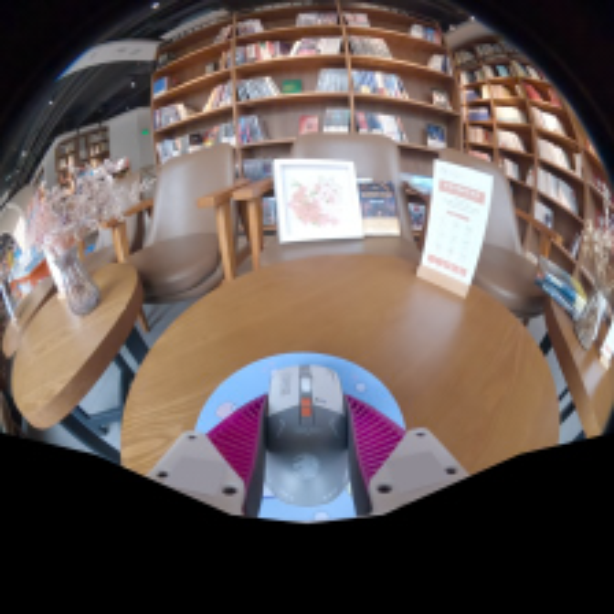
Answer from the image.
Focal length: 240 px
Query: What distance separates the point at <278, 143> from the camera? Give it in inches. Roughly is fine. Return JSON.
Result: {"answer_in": 65}
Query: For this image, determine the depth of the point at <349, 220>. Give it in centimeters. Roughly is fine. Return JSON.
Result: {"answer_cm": 78}
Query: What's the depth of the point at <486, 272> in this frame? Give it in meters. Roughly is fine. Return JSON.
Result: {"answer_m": 0.61}
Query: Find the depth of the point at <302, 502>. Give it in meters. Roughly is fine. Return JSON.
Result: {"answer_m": 0.12}
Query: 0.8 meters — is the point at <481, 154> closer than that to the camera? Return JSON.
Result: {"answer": false}
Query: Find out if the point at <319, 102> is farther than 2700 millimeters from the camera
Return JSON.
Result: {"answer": false}
